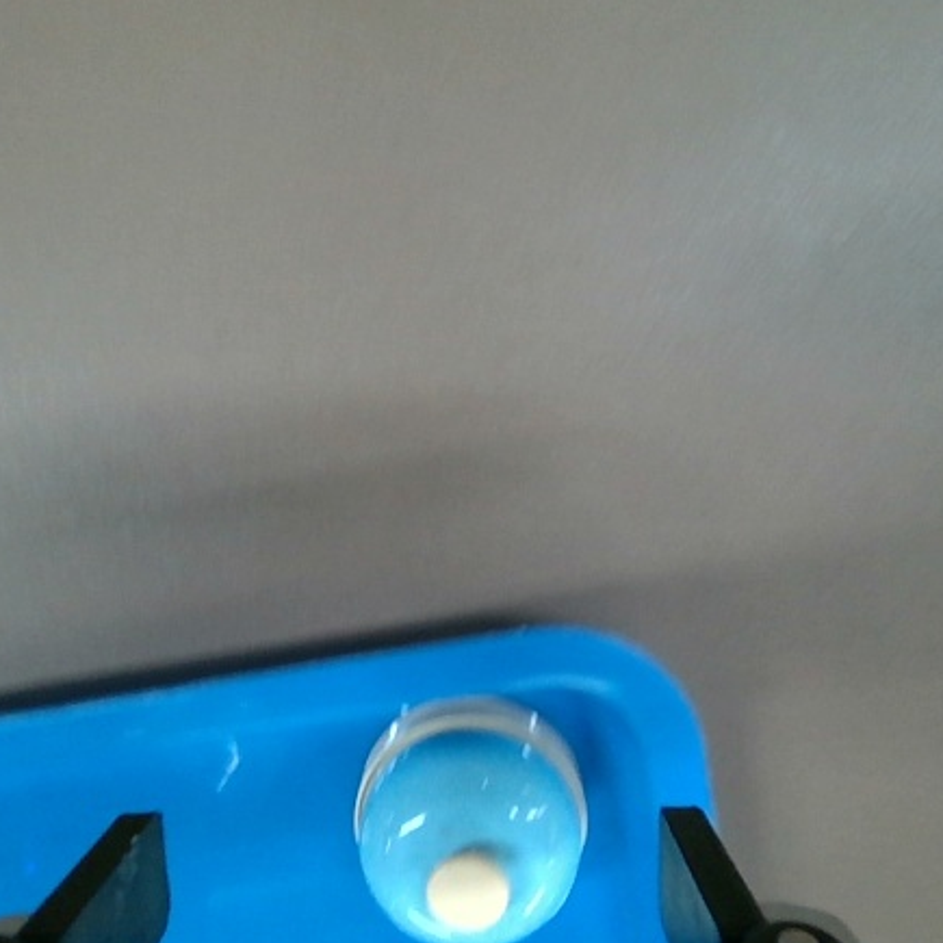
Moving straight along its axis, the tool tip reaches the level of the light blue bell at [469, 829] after 3.6 centimetres.
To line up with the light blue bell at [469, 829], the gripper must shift right.
